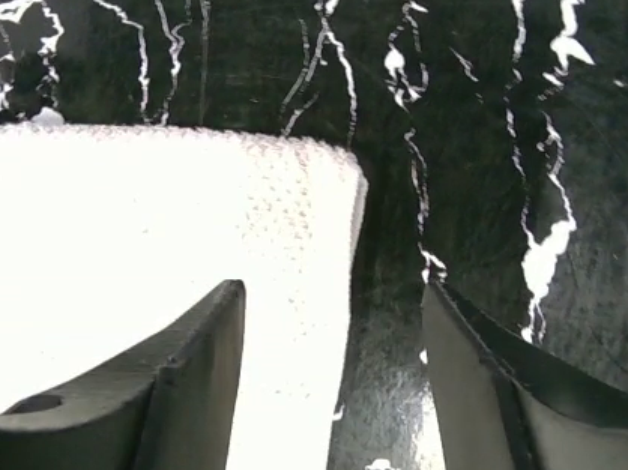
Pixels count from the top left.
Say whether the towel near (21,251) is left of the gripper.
Yep

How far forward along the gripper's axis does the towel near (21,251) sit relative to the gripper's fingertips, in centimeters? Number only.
4.1

